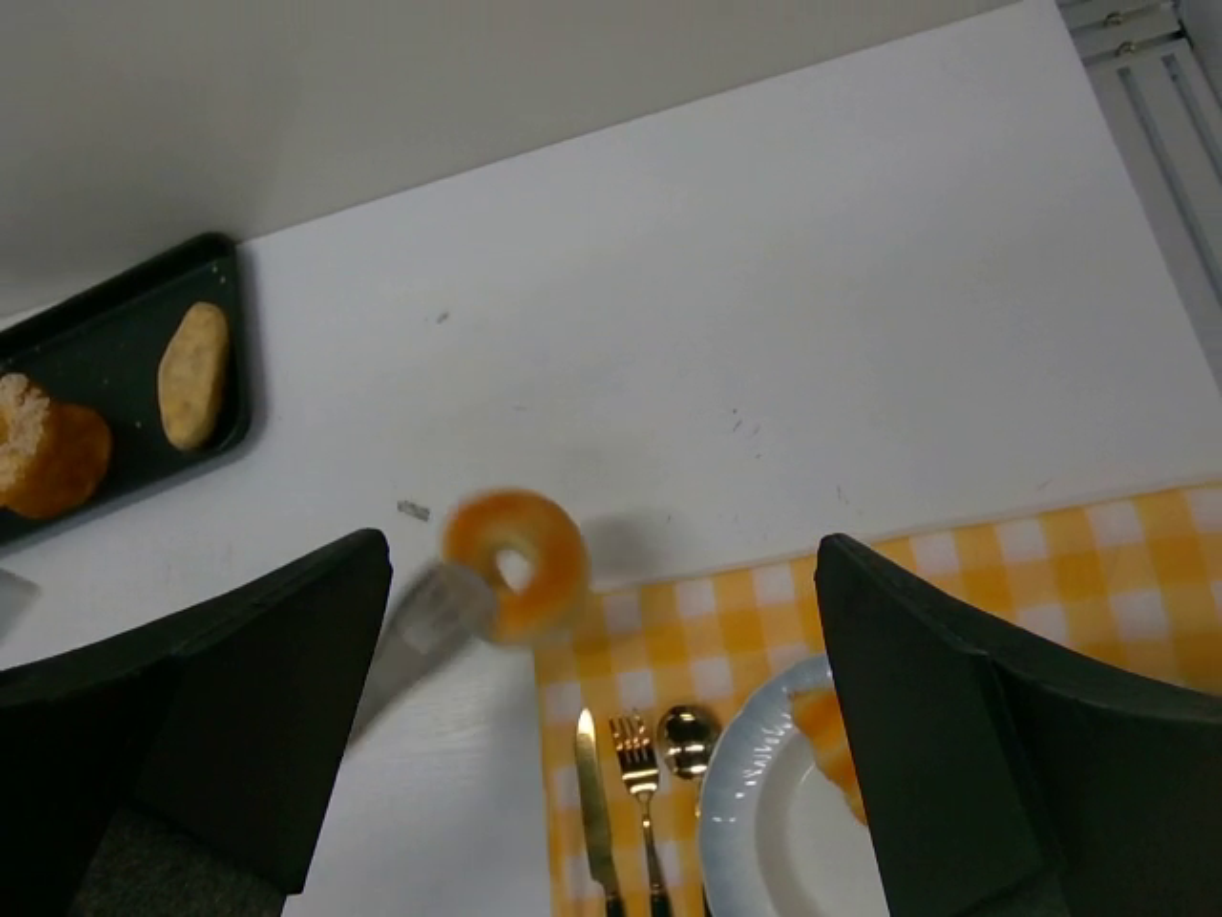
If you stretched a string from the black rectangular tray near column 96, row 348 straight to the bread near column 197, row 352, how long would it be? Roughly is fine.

186 mm

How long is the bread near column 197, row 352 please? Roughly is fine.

Roughly 134 mm at its longest.

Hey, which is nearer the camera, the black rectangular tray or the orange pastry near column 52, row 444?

The orange pastry is nearer the lens.

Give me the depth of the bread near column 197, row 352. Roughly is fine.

Around 653 mm.

